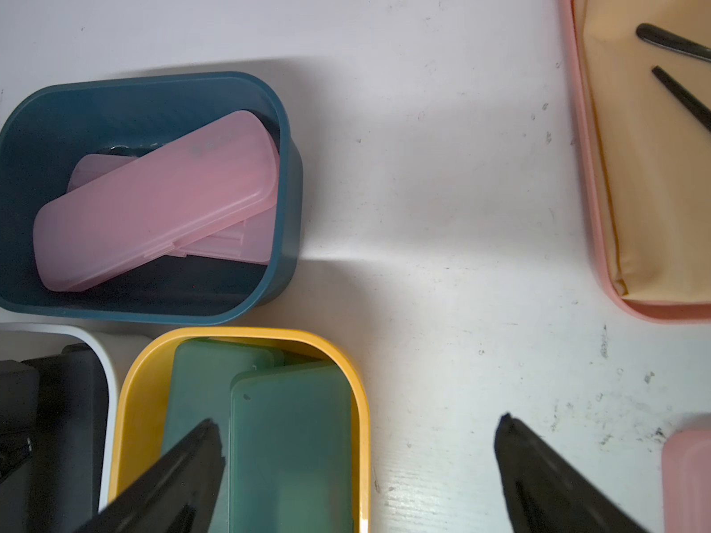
Query: Suppose a robot drags the blue tub at (73, 121) a little to the right. Relative to the image, is that toward the centre or away from the centre?
[A] toward the centre
[B] away from the centre
Result: A
Query: Would the horizontal pixel coordinate of the centre be larger than that of the yellow tub at (141, 413)?
[A] yes
[B] no
Result: A
Query: Hooking the pink pencil case at (197, 185) and towing it rightward across the picture would take it which way, away from the centre or toward the centre?
[A] toward the centre
[B] away from the centre
Result: A
